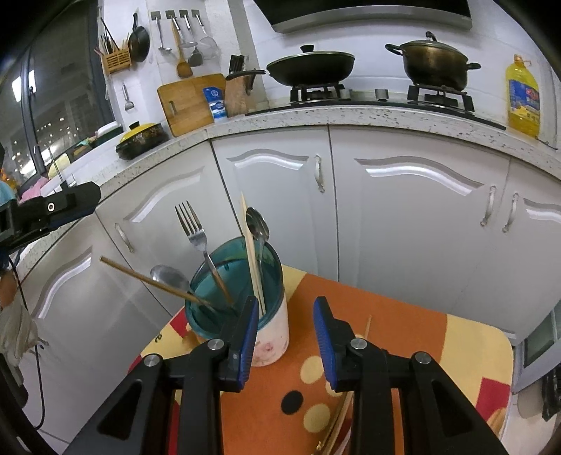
Weighing the spot at pixel [210, 325] against the spot at pixel [231, 355] for camera distance, the nearer is the spot at pixel [231, 355].
Measured from the camera, the spot at pixel [134, 200] is 52.3 cm away.
Looking through the camera, the spot at pixel [185, 245] is about 72.9 cm away.
The spot at pixel [203, 355] lies at a distance from the spot at pixel [440, 287] of about 69.8 cm.
The depth of the spot at pixel [203, 355] is 7.2 cm.
The distance from the camera to the spot at pixel [386, 302] comes out to 30.9 cm.
In this image, the depth of the spot at pixel [440, 287] is roughly 53.2 cm.
